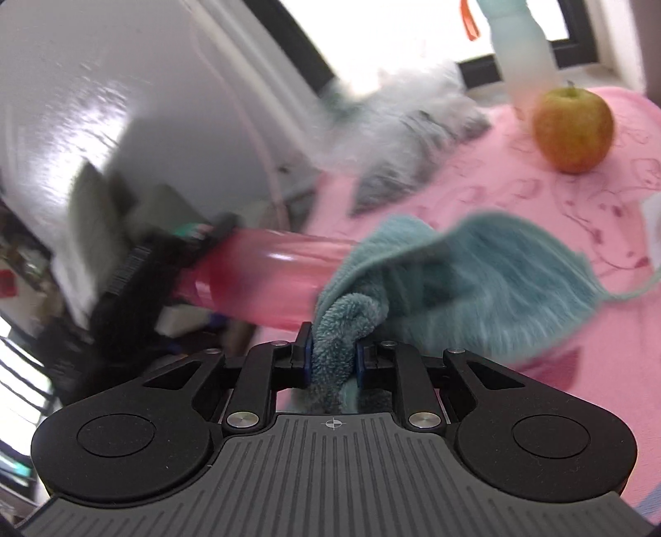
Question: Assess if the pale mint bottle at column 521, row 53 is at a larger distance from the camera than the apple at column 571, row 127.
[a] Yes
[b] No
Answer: a

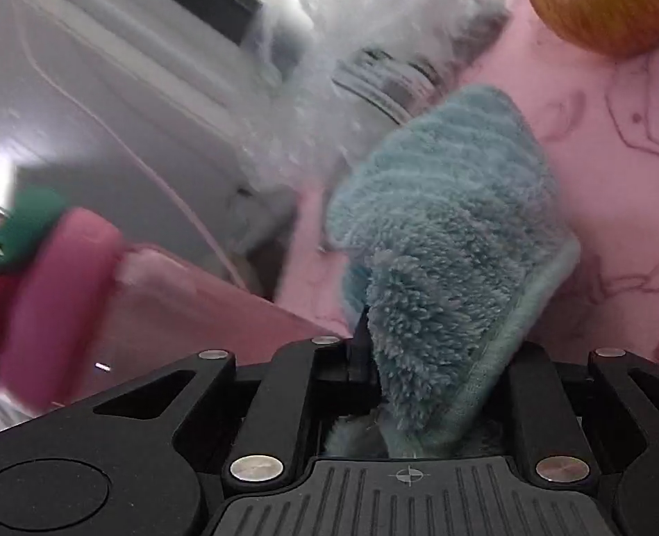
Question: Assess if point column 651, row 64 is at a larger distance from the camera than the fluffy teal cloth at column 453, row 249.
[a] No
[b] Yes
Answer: b

